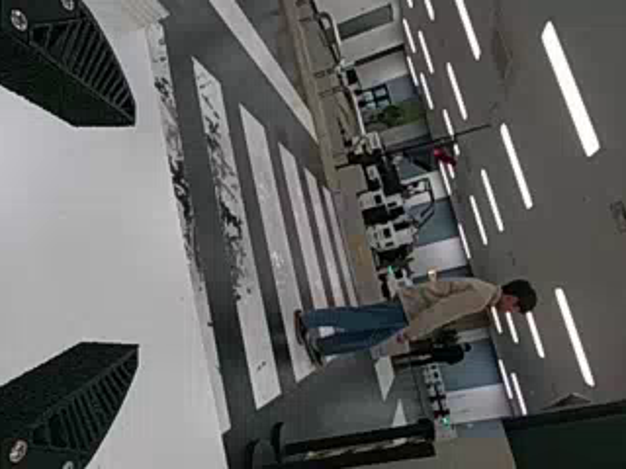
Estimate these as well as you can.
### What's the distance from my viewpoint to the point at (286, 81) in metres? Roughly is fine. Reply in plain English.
5.6 metres or so.

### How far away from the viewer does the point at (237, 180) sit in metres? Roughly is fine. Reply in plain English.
Estimated at 3.0 metres.

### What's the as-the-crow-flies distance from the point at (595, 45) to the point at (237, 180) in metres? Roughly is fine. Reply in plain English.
Close to 2.9 metres.

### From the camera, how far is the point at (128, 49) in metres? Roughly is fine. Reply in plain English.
It's roughly 0.6 metres from the lens.

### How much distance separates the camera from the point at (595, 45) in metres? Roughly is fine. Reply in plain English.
It's 3.3 metres away.

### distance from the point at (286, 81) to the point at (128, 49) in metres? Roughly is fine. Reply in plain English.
~5.3 metres

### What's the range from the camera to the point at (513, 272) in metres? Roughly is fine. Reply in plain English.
Its depth is about 8.3 metres.

